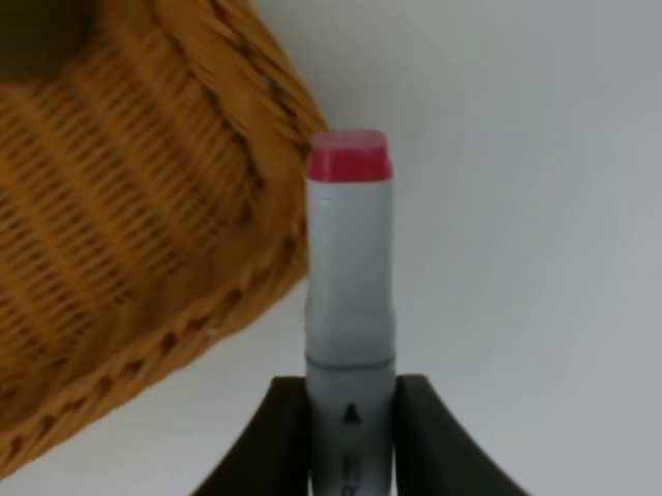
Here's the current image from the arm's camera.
distance from the surface at column 474, row 414 to the surface at column 133, row 307 is roughly 14.1 cm
Between the surface at column 578, row 379 and the white marker at column 350, row 258, the distance is 17.5 cm.
The depth of the white marker at column 350, row 258 is 9.9 cm.
